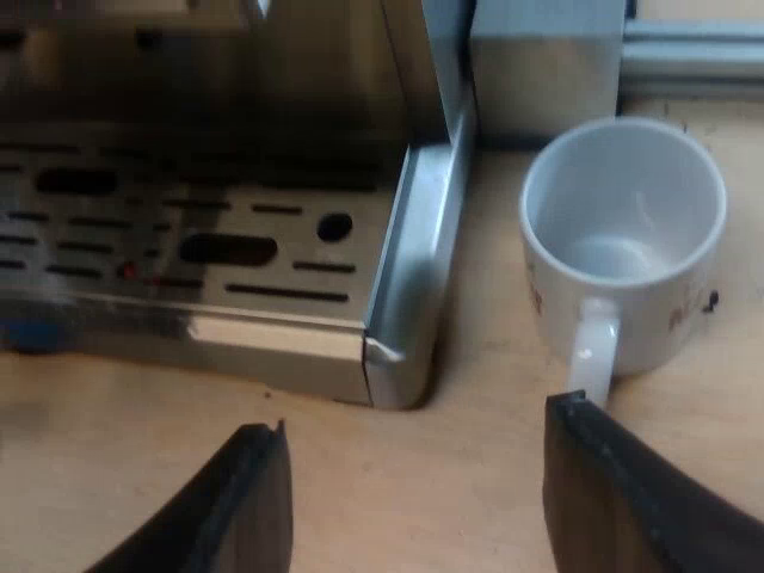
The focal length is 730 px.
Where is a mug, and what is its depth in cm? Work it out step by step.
Position in the image: (628, 239)
Endpoints: (609, 119), (648, 371)
Size in the image = sqrt((648 - 609)**2 + (371 - 119)**2) = 255 px
True size ~ 12.5 cm
Depth = focal length * true size / size in the image = 730 * 12.5 / 255 = 35.8 cm
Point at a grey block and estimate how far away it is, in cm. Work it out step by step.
Position in the image: (543, 66)
Endpoints: (472, 69), (620, 69)
Size in the image = 620 - 472 = 148 px
True size ~ 7.7 cm
Depth = focal length * true size / size in the image = 730 * 7.7 / 148 = 38.0 cm
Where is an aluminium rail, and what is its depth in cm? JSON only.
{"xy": [692, 60], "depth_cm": 40.3}
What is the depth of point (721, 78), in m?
0.41
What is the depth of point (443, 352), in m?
0.39
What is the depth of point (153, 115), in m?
0.42
